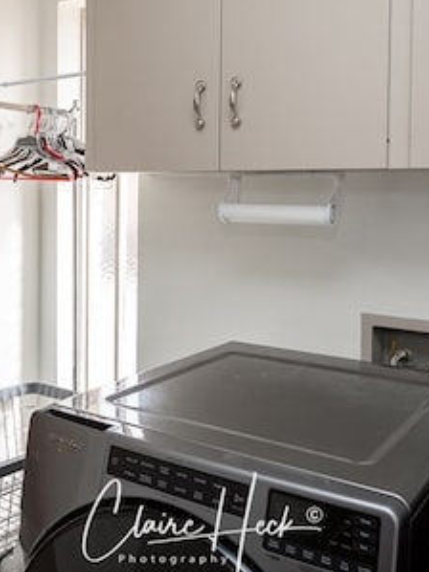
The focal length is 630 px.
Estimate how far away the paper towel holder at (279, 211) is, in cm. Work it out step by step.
Edges: (218, 204), (337, 204)
True span: about 27.3 cm
Apparent span = 337 - 218 = 119 px
Depth = focal length * true span / apparent span = 630 * 27.3 / 119 = 144.5 cm
